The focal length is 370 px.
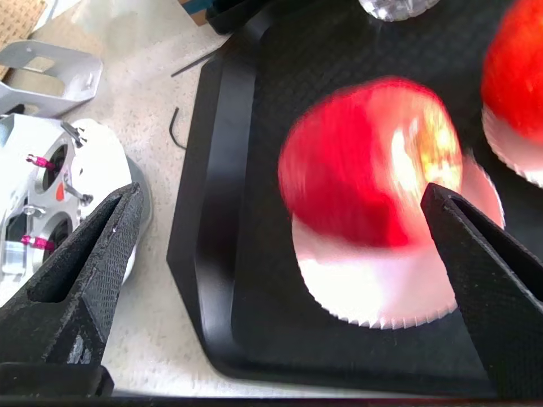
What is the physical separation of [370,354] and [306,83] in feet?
0.652

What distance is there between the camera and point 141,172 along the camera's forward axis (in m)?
0.348

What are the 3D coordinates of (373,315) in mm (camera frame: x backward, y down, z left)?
(-179, 54, -49)

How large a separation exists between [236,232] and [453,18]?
20.5 cm

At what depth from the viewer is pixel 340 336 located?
7.92 inches

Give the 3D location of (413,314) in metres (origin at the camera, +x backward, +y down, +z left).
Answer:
(-0.173, 0.051, -0.066)

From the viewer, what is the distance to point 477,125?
0.211 metres

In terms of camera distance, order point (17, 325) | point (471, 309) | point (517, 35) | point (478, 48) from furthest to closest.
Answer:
point (478, 48) → point (517, 35) → point (471, 309) → point (17, 325)

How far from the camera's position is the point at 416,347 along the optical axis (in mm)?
182

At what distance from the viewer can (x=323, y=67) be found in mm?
286

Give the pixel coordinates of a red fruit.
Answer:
[369,161]

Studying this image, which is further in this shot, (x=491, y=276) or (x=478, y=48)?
(x=478, y=48)

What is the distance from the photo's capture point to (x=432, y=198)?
113 mm

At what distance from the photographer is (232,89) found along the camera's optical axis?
0.986 ft

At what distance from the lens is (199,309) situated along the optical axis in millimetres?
224

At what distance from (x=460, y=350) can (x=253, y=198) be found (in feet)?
0.512

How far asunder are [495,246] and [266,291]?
0.158 m

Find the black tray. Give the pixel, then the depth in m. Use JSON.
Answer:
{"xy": [218, 225], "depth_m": 0.253}
